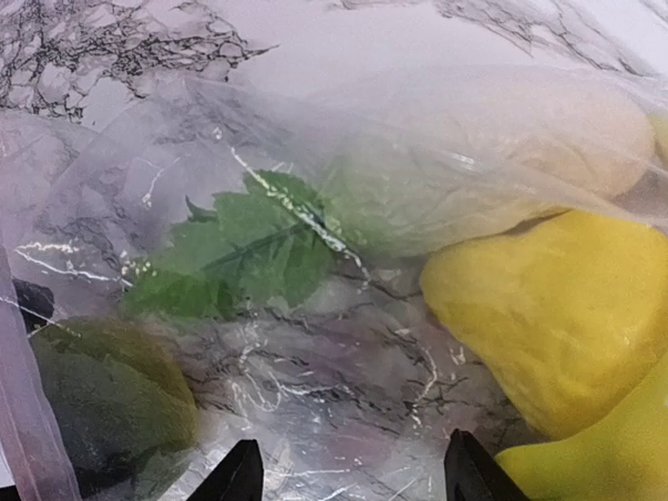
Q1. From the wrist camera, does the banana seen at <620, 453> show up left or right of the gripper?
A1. right

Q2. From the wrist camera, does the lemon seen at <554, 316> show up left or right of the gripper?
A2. right

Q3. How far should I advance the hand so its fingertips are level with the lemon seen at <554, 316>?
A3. 1.0cm

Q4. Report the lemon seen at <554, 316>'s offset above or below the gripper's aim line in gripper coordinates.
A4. 3.7cm up

